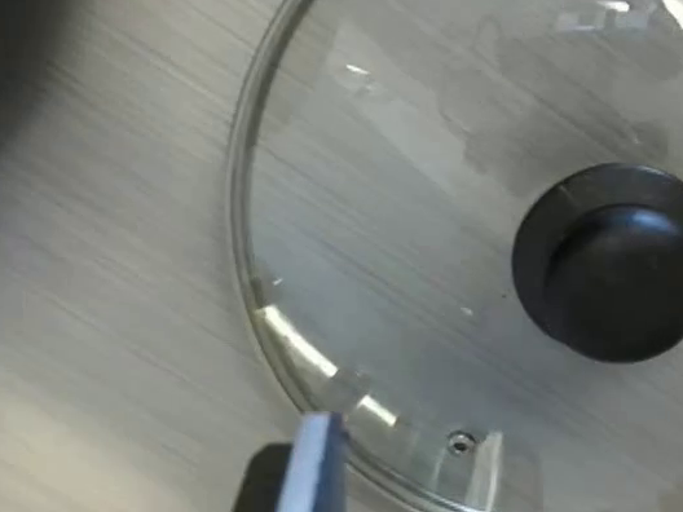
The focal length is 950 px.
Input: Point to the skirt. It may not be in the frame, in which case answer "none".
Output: none
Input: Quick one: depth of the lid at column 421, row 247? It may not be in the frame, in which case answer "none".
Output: 31.9 centimetres
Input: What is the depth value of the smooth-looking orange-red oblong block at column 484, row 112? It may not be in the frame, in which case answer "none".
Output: none
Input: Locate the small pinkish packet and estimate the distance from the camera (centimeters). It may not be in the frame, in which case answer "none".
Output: none
